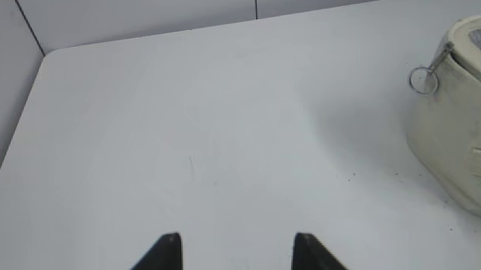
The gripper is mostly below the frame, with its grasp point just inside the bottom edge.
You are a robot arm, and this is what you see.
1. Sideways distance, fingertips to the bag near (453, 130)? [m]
0.207 metres right to line up with the bag near (453, 130).
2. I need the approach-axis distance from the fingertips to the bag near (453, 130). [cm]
The bag near (453, 130) is 25.2 centimetres ahead.
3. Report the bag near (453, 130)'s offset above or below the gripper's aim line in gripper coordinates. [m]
The up/down move of the end effector in its own frame that lines it up with the bag near (453, 130) is 0.037 metres down.
